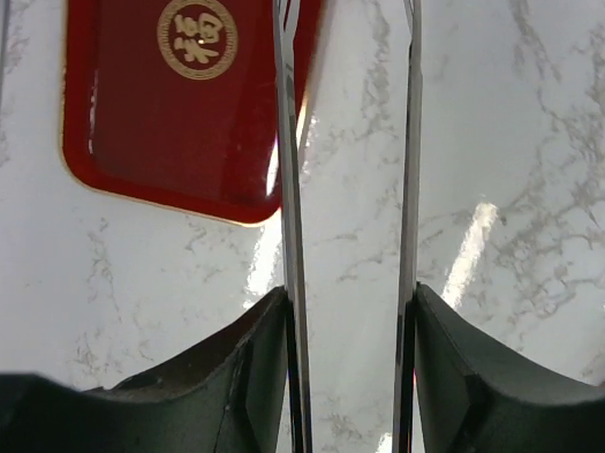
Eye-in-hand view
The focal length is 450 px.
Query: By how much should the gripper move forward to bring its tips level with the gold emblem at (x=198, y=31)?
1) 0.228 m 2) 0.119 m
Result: 1
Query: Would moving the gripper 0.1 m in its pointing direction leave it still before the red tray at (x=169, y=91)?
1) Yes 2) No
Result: 1
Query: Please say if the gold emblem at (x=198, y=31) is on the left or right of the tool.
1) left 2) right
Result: 1
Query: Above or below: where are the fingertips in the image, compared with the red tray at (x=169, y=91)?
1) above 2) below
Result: 2
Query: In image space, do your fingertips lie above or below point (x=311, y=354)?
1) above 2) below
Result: 1
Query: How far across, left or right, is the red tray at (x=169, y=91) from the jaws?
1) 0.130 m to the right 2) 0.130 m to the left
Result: 2
